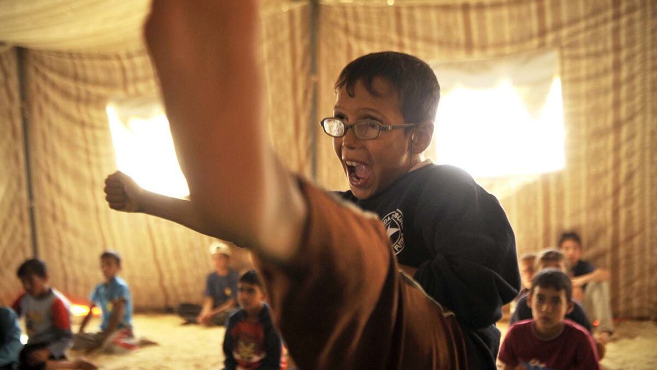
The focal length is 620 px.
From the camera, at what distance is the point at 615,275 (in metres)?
5.04

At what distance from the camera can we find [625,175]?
4.97 metres

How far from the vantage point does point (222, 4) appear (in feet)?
1.04

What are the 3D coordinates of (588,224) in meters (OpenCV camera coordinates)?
(2.14, 0.32, 5.08)

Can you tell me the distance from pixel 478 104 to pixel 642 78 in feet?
4.19

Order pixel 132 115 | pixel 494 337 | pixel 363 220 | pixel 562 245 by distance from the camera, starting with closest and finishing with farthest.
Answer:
pixel 363 220 < pixel 494 337 < pixel 562 245 < pixel 132 115

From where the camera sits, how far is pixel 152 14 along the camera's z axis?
0.32 m

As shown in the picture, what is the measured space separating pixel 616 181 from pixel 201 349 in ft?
11.6

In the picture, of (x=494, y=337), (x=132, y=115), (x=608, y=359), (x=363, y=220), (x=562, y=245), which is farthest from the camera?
(x=132, y=115)

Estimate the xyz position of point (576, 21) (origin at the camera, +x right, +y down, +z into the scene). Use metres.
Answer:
(2.01, -1.33, 5.01)

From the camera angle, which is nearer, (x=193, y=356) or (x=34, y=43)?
(x=193, y=356)

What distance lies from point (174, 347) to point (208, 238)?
60.7 inches

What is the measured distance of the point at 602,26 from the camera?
4953 mm

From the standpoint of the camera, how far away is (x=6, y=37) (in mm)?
5328

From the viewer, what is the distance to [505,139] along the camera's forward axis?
203 inches

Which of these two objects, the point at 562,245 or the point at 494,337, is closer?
the point at 494,337

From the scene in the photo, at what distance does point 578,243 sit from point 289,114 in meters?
2.68

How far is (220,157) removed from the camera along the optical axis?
32 centimetres

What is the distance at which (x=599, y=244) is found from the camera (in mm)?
5066

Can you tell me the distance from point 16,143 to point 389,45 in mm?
3968

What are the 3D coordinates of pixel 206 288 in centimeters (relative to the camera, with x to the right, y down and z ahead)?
(-111, 94, 561)

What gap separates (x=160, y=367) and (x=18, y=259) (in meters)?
2.99

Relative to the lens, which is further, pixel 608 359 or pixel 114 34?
pixel 114 34
